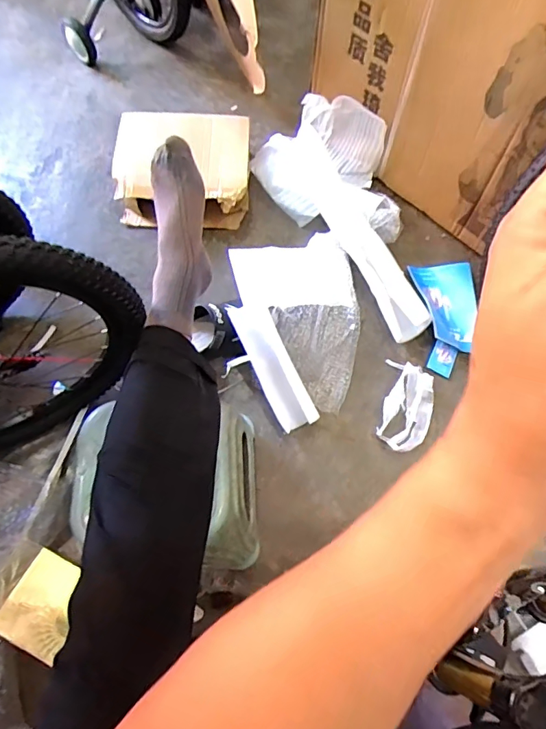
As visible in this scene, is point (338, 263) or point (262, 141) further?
point (262, 141)

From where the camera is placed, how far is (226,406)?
709mm

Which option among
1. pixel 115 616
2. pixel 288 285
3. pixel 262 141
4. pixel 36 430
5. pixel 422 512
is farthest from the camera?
pixel 262 141

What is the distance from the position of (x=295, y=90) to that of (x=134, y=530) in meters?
1.325

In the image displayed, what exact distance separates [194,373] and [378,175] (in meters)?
0.747

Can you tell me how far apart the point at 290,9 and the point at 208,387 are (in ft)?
5.078

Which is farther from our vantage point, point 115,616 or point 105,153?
point 105,153

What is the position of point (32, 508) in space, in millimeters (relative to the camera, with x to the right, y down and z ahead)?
(-392, 236, 750)

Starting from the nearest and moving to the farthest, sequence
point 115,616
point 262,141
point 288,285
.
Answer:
point 115,616, point 288,285, point 262,141

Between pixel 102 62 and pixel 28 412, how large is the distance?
3.742 feet

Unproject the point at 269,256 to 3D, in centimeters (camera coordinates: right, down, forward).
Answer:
(-0.8, -24.2, 102.8)

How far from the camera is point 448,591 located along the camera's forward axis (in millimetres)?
169

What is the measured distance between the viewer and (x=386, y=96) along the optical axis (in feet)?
3.218

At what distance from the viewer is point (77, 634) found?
0.488 metres

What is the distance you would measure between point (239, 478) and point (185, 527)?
138 mm

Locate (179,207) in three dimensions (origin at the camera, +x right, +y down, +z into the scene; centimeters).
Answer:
(-13.7, -22.9, 67.1)

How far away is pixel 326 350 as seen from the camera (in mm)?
928

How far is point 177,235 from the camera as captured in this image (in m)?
0.672

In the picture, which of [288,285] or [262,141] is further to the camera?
[262,141]

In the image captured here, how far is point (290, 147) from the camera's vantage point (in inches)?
43.49

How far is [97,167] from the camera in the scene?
1237 millimetres

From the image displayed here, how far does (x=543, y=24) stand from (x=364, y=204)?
1.415ft

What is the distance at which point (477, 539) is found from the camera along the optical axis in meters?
0.162
